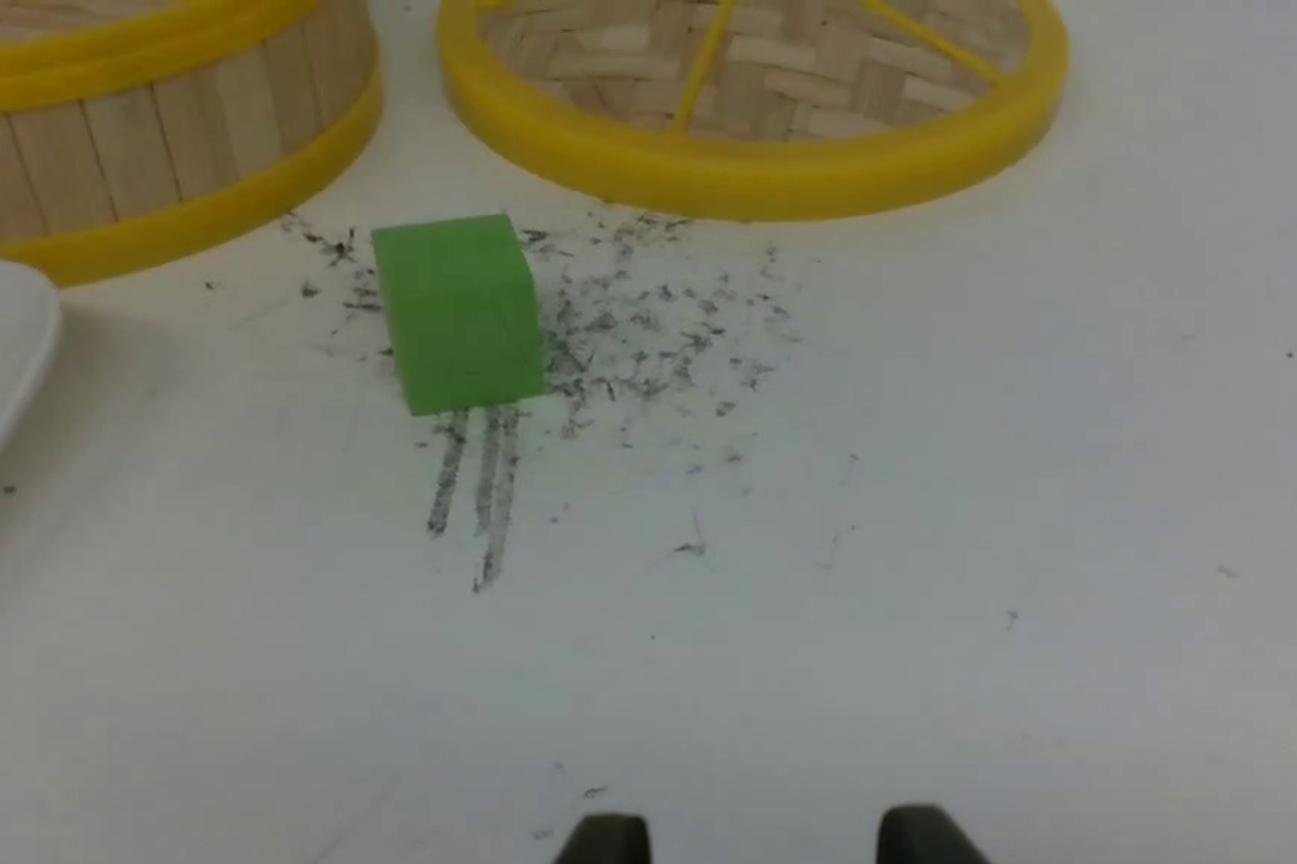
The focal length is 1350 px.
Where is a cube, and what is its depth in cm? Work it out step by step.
Location: (451, 266)
Opposite edges: (446, 222), (476, 406)
Size in the image = sqrt((476 - 446)^2 + (406 - 222)^2) = 186 px
Real size: about 4.6 cm
Distance from the camera = focal length * real size / size in the image = 1350 * 4.6 / 186 = 33.4 cm
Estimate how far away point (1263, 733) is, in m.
0.275
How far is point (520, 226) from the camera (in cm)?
41.4
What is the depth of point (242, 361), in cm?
35.9
